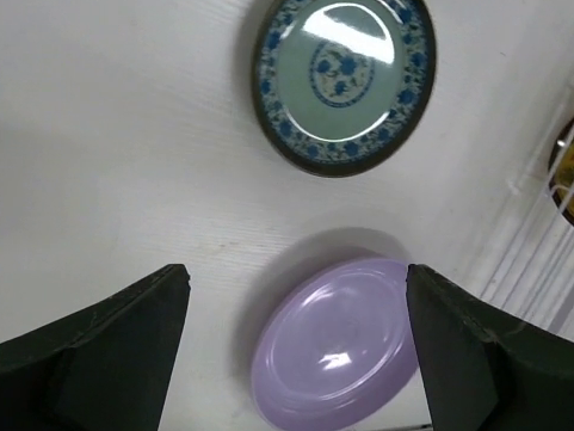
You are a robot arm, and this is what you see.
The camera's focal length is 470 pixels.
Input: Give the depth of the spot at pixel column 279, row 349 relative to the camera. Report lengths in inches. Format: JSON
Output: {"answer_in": 16.4}
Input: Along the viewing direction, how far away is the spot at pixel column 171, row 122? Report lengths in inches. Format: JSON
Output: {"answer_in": 12.2}
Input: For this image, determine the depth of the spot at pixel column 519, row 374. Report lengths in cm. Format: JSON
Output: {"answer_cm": 6.8}
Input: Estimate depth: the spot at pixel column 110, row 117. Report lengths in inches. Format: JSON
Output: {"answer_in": 11.5}
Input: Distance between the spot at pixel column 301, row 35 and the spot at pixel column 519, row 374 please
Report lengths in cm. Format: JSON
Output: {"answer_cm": 28.8}
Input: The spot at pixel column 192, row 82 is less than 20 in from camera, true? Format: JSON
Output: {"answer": true}
